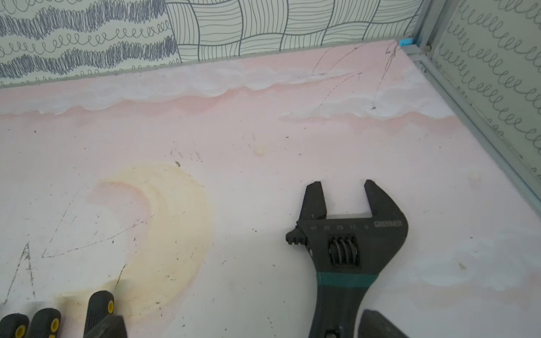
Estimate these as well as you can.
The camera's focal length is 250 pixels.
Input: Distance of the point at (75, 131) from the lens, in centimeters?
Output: Maybe 29.5 cm.
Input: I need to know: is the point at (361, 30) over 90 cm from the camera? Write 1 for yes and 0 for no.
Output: 0
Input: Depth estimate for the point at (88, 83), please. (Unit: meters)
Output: The camera is 0.361 m from the point at (88, 83).
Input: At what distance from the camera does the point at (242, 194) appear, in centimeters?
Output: Approximately 24.2 cm.
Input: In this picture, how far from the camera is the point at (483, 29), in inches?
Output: It's 14.6 in away.
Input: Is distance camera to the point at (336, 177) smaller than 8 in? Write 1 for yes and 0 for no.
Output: 0
